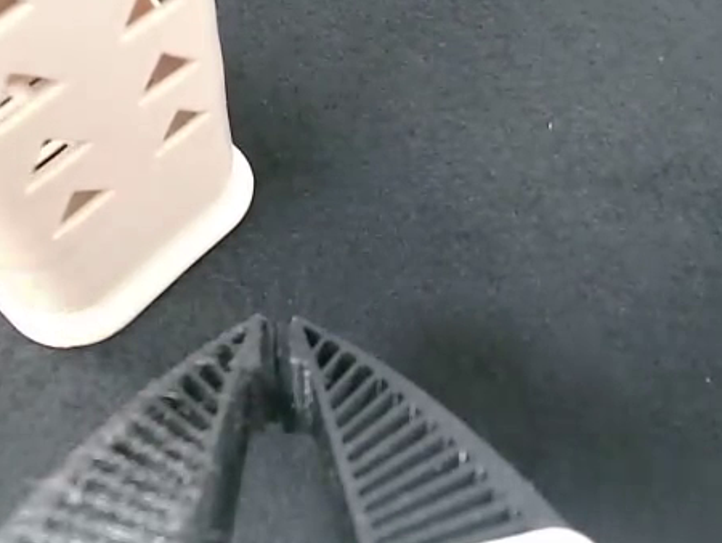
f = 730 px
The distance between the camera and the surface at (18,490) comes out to 155 mm.
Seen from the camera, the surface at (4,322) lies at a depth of 171 mm.
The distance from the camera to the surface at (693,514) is 160 mm.
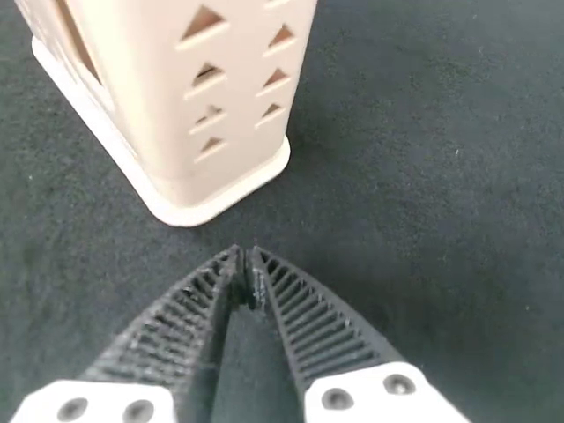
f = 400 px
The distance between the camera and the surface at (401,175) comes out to 189 mm.
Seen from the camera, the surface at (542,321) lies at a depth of 164 mm.
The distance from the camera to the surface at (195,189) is 150 mm.
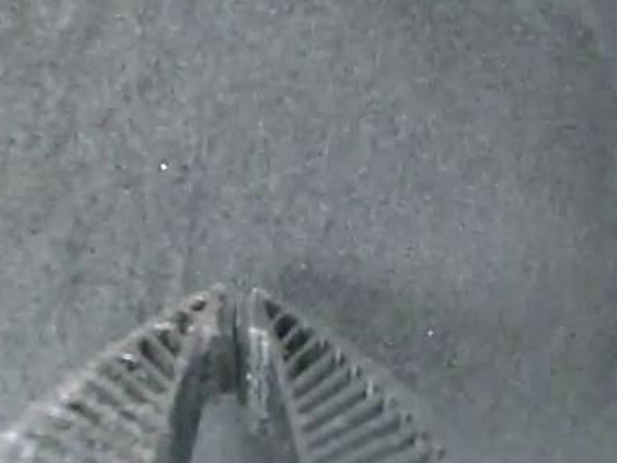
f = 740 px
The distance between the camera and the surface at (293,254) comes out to 141 mm.
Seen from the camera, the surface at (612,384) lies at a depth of 146 mm.
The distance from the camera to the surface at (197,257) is 139 mm.
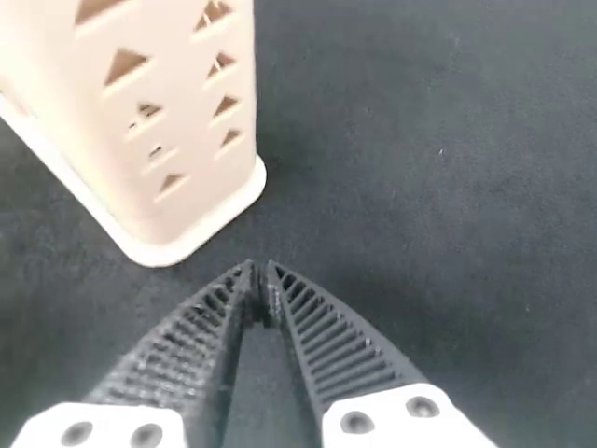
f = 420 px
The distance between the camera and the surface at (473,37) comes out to 242 mm.
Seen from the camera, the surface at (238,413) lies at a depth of 146 mm.
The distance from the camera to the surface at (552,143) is 208 mm.
